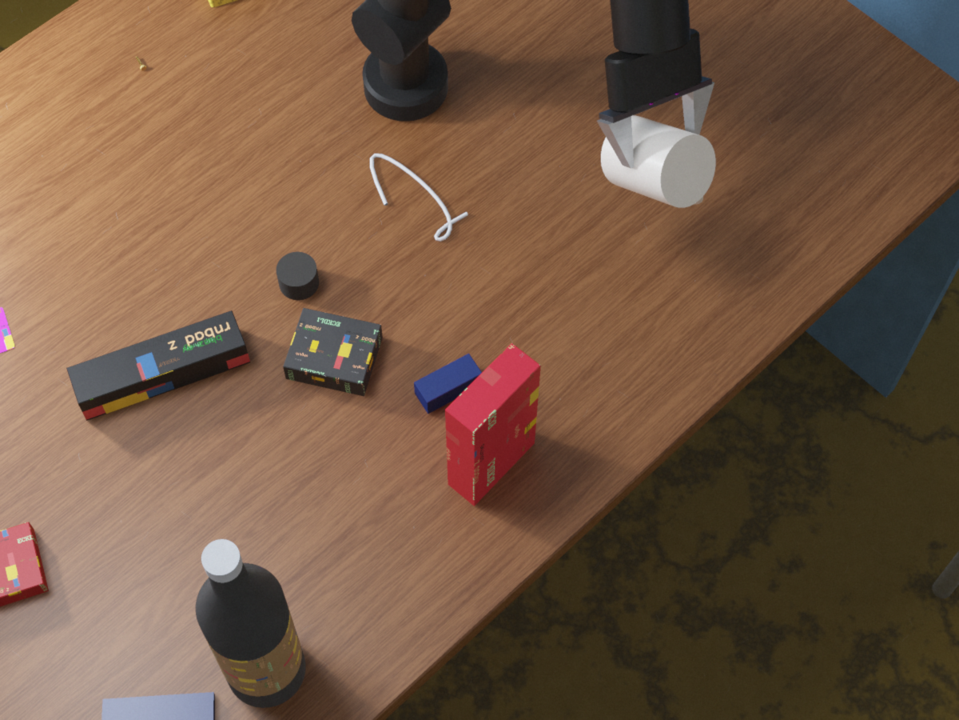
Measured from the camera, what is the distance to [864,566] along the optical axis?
2.264 m

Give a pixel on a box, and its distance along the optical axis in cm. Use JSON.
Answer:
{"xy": [333, 351], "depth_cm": 161.4}

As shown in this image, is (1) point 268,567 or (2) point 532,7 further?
(2) point 532,7

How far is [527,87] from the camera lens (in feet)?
5.940

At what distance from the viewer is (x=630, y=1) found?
1455mm

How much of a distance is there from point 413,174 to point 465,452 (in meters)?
0.413

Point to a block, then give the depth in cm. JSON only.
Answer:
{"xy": [446, 383], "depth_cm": 160.0}

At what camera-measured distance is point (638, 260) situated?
170.1 centimetres

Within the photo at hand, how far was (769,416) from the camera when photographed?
237.7 cm

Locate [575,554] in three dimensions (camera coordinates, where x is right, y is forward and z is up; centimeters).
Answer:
(14.0, 227.1, -28.5)

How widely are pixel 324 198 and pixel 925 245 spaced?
835mm

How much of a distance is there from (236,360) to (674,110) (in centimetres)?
58.6

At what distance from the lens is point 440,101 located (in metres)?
1.786

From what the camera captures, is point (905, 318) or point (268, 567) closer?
point (268, 567)

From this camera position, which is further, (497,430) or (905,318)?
(905,318)

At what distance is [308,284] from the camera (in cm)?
165.5

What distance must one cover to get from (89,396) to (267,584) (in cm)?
38.0

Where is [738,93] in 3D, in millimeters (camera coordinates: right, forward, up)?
(301, 1808, 310)

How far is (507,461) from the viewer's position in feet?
5.116
